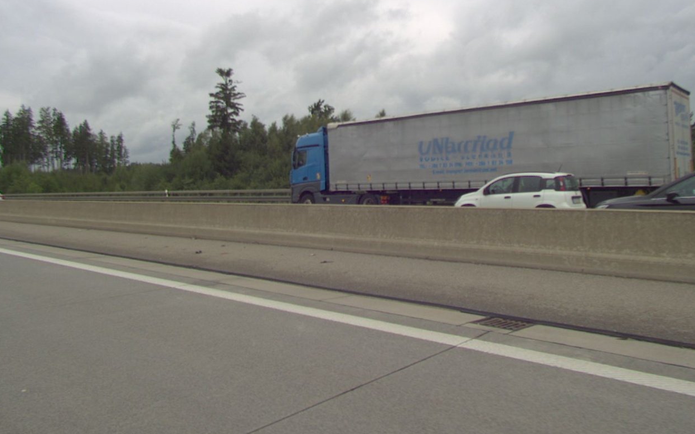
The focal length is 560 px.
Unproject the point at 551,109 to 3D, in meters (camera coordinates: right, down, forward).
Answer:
(6.59, -3.37, 17.60)

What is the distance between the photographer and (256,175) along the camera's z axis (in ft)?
235

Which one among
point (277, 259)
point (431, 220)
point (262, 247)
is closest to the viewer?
point (431, 220)

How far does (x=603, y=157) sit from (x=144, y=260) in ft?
43.2

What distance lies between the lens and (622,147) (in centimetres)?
1620

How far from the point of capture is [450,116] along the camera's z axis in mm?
20099

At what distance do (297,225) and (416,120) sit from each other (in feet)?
34.6

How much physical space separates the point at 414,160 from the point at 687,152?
931cm

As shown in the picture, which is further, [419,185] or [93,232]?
[419,185]

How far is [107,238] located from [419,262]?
35.4 ft

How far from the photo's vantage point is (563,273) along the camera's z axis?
25.9 ft

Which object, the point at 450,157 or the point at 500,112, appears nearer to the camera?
the point at 500,112

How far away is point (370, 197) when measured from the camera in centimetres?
2287

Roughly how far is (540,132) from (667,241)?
11.3 metres

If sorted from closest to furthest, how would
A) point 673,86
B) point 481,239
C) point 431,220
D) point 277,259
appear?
1. point 481,239
2. point 431,220
3. point 277,259
4. point 673,86

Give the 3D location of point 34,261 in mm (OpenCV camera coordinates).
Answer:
(-6820, 918, 12399)

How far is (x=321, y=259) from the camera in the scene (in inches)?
416

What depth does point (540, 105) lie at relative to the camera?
17755 millimetres

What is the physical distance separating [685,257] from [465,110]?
13311mm

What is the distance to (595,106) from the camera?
16669 millimetres

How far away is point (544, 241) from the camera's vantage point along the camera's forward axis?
8.26m

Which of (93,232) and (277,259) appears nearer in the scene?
(277,259)

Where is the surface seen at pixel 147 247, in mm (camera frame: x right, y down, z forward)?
(-4853, 712, 13740)
